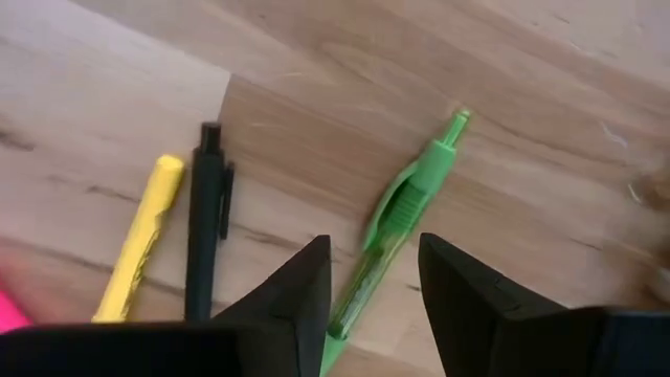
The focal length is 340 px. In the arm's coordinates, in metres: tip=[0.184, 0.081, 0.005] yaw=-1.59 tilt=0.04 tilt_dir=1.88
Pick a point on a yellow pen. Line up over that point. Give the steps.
Yellow pen: at (169, 169)
Going straight down, the gripper lands at: (370, 220)
Offset right in the image: about -0.070 m
Offset up in the image: about 0.021 m
Image right, in the arm's axes = (cos(yaw), sin(yaw)) = (cos(-1.59), sin(-1.59)) = (-0.019, -1.000)
Image up, in the arm's axes = (-sin(yaw), cos(yaw)) = (1.000, -0.019)
Move = offset right * image right + offset up * image up = -0.070 * (-0.019, -1.000) + 0.021 * (1.000, -0.019) = (0.022, 0.070) m
New position = tip + move = (0.184, 0.081) + (0.022, 0.070) = (0.206, 0.151) m
Distance to move = sqrt(0.022^2 + 0.070^2) = 0.073 m
Lined up to begin with (within 0.02 m)? 0.073 >= 0.02, so no
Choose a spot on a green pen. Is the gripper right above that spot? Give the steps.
Green pen: at (410, 193)
Going straight down, the gripper lands at: (370, 220)
Offset right in the image: about 0.014 m
Offset up in the image: about 0.012 m
Image right, in the arm's axes = (cos(yaw), sin(yaw)) = (cos(-1.59), sin(-1.59)) = (-0.019, -1.000)
Image up, in the arm's axes = (-sin(yaw), cos(yaw)) = (1.000, -0.019)
Move = offset right * image right + offset up * image up = 0.014 * (-0.019, -1.000) + 0.012 * (1.000, -0.019) = (0.012, -0.014) m
New position = tip + move = (0.184, 0.081) + (0.012, -0.014) = (0.196, 0.067) m
Distance to move = sqrt(0.012^2 + (-0.014)^2) = 0.018 m
Lined up (within 0.02 m)? 0.018 < 0.02, so yes
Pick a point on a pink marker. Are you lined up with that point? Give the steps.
Pink marker: at (13, 318)
Going straight down, the gripper lands at: (370, 220)
Offset right in the image: about -0.141 m
Offset up in the image: about -0.041 m
Image right, in the arm's axes = (cos(yaw), sin(yaw)) = (cos(-1.59), sin(-1.59)) = (-0.019, -1.000)
Image up, in the arm's axes = (-sin(yaw), cos(yaw)) = (1.000, -0.019)
Move = offset right * image right + offset up * image up = -0.141 * (-0.019, -1.000) + (-0.041) * (1.000, -0.019) = (-0.038, 0.142) m
New position = tip + move = (0.184, 0.081) + (-0.038, 0.142) = (0.146, 0.223) m
Distance to move = sqrt((-0.038)^2 + 0.142^2) = 0.147 m
Lined up (within 0.02 m)? 0.147 >= 0.02, so no
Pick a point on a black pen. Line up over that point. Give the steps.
Black pen: at (213, 176)
Going straight down, the gripper lands at: (370, 220)
Offset right in the image: about -0.054 m
Offset up in the image: about 0.019 m
Image right, in the arm's axes = (cos(yaw), sin(yaw)) = (cos(-1.59), sin(-1.59)) = (-0.019, -1.000)
Image up, in the arm's axes = (-sin(yaw), cos(yaw)) = (1.000, -0.019)
Move = offset right * image right + offset up * image up = -0.054 * (-0.019, -1.000) + 0.019 * (1.000, -0.019) = (0.020, 0.054) m
New position = tip + move = (0.184, 0.081) + (0.020, 0.054) = (0.204, 0.135) m
Distance to move = sqrt(0.020^2 + 0.054^2) = 0.058 m
Lined up to begin with (within 0.02 m)? 0.058 >= 0.02, so no
